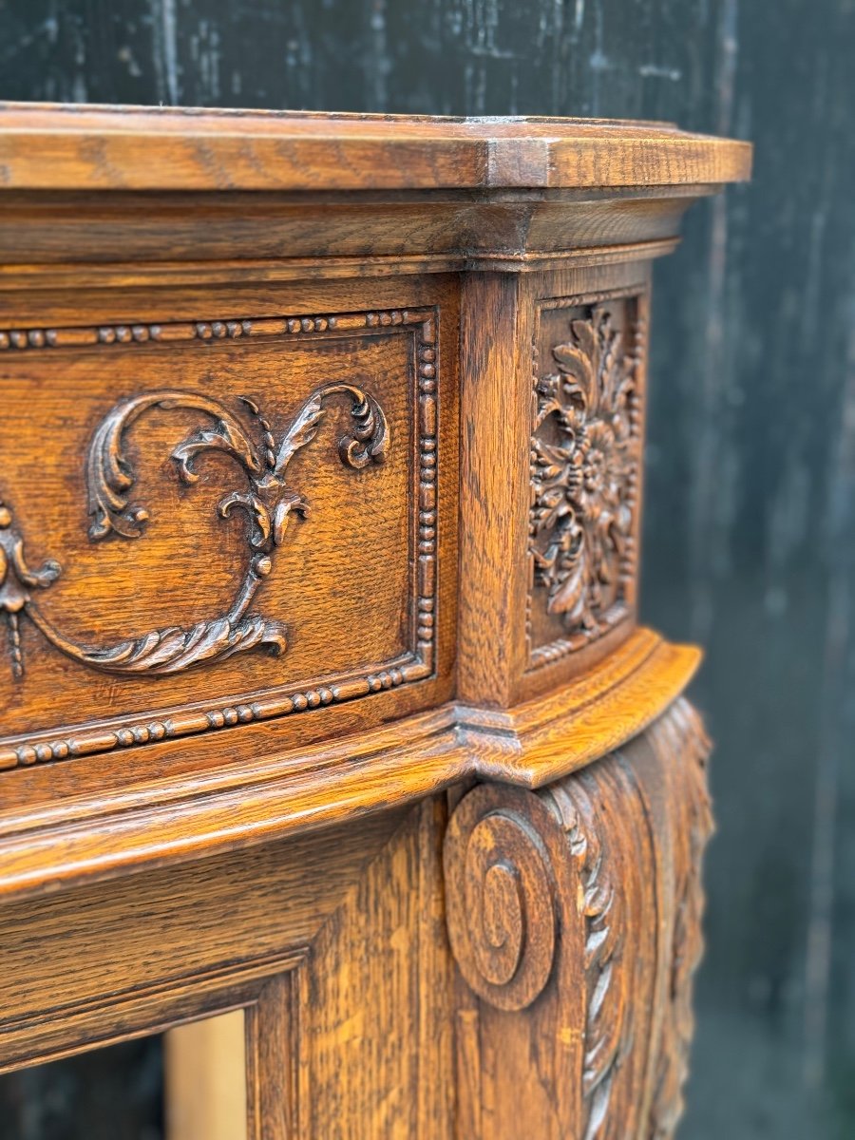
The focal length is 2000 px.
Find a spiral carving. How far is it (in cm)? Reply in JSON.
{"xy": [501, 896], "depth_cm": 86.8}
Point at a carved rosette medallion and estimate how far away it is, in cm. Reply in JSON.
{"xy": [582, 471], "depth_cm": 88.1}
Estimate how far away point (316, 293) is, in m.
0.785
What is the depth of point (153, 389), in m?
0.760
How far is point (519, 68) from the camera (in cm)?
101.6
